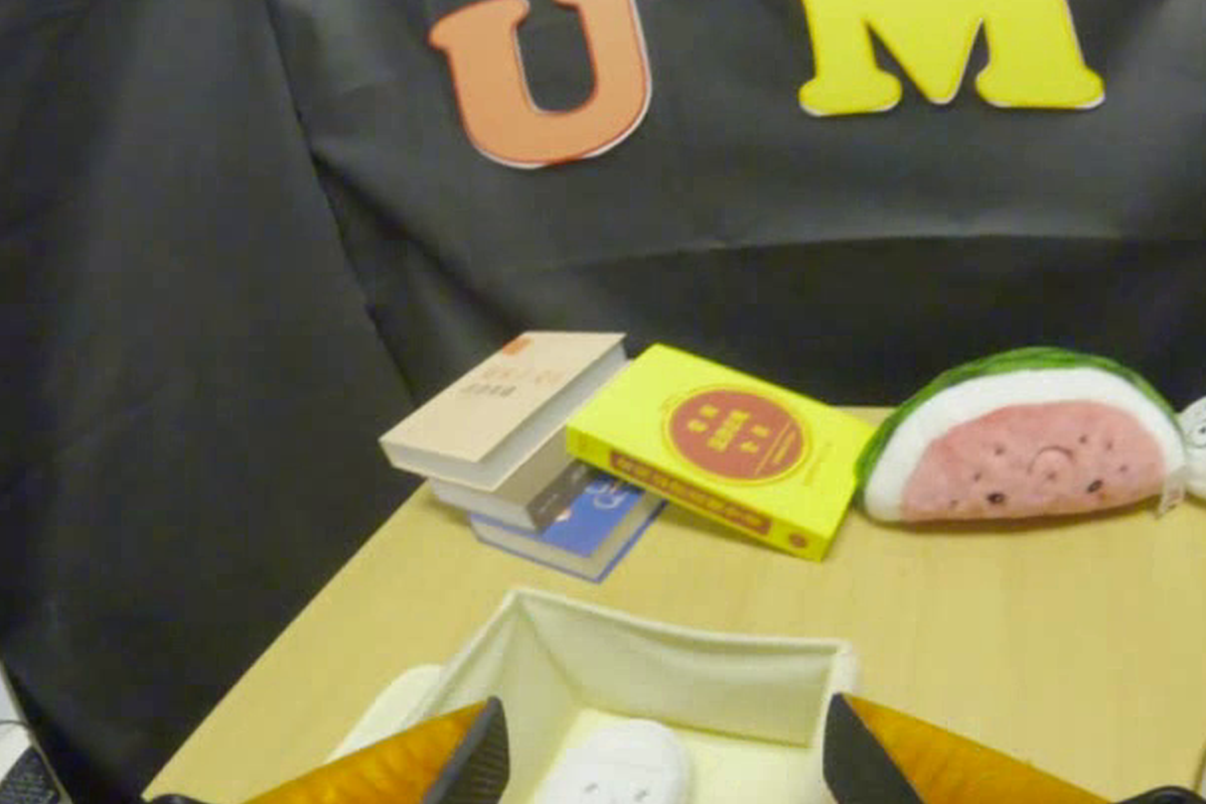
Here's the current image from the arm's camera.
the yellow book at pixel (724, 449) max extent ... 0.254 metres
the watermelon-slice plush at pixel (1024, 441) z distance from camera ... 0.458 metres
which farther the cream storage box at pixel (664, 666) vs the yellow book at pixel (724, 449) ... The yellow book
